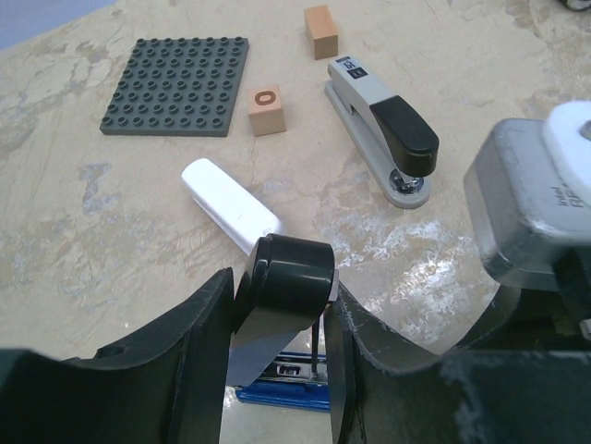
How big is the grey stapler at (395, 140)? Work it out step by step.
Real size ≈ 14.5 cm
Edges: (346, 56), (429, 197)
Size in the image = √((429 − 346)² + (197 − 56)²) = 164 px
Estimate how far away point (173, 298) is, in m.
0.274
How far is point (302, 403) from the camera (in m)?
0.224
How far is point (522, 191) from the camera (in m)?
0.082
